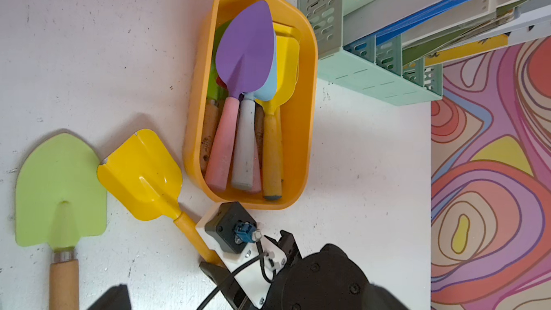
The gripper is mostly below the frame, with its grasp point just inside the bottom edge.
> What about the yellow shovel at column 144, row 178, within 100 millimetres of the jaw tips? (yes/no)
no
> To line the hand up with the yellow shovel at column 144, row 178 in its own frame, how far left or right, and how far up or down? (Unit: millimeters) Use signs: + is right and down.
-108, 73
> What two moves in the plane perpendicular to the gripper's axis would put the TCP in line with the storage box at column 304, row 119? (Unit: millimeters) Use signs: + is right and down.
82, 49
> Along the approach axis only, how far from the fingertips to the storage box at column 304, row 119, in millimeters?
288
